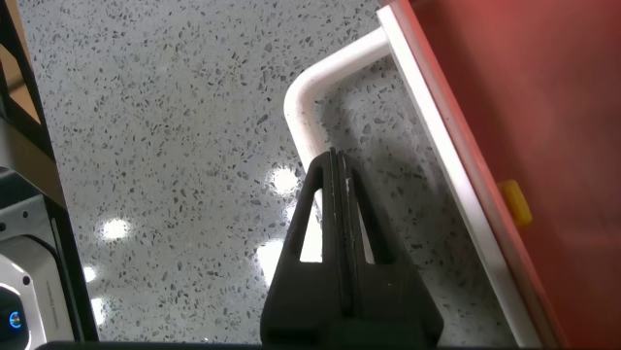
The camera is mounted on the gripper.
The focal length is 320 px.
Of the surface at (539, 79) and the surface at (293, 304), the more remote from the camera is the surface at (539, 79).
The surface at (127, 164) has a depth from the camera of 0.20 metres.
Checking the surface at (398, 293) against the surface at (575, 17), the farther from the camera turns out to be the surface at (575, 17).
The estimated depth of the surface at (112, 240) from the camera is 0.21 metres.
